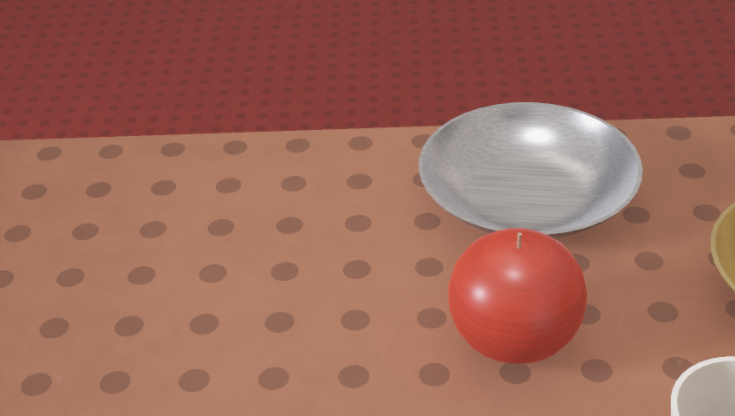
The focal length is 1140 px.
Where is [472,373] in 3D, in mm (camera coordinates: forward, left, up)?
(699, -65, -101)

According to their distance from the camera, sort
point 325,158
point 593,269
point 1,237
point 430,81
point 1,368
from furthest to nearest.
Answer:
point 430,81
point 325,158
point 1,237
point 593,269
point 1,368

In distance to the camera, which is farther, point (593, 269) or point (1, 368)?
point (593, 269)

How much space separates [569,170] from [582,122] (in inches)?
1.57

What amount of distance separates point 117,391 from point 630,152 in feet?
1.294

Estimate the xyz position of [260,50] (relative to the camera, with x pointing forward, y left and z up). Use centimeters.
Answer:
(229.7, 21.6, 31.7)

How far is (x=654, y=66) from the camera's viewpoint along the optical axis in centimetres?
217.9

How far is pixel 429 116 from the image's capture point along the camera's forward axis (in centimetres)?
208.3

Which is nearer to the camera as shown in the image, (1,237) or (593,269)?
(593,269)

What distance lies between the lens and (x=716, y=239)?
73.7 centimetres

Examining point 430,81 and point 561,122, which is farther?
point 430,81

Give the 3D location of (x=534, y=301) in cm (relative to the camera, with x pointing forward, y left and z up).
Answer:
(65.4, -9.6, -5.3)

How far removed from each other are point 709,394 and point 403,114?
5.006 feet

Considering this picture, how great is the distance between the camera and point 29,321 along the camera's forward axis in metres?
0.755

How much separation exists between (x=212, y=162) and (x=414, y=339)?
0.250 m

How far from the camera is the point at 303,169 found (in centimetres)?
87.2

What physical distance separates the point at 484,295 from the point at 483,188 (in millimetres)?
188

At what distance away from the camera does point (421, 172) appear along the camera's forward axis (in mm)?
813

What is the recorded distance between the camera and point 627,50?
222.8cm

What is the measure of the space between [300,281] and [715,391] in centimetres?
29.2

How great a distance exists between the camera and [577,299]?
66.9 centimetres

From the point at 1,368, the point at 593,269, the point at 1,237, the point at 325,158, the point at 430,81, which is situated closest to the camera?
the point at 1,368

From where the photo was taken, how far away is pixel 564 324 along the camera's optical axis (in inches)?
26.13
